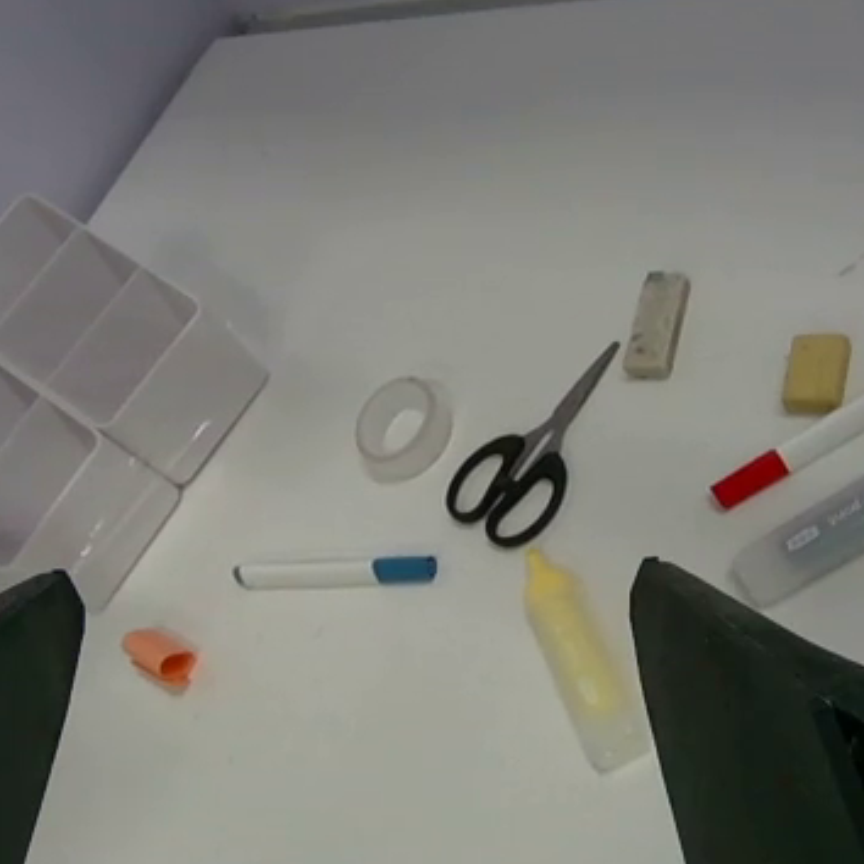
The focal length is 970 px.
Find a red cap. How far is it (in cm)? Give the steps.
Position in the image: (765, 469)
Endpoints: (716, 498), (782, 461)
Size in the image = √((782 − 716)² + (498 − 461)²) = 76 px
Physical size ≈ 2.9 cm
Depth = focal length × physical size / size in the image = 970 × 2.9 / 76 = 37.0 cm
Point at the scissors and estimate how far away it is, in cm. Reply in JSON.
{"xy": [525, 457], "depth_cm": 45.9}
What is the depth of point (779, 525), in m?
0.379
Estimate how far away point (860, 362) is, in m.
0.395
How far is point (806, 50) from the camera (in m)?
0.497
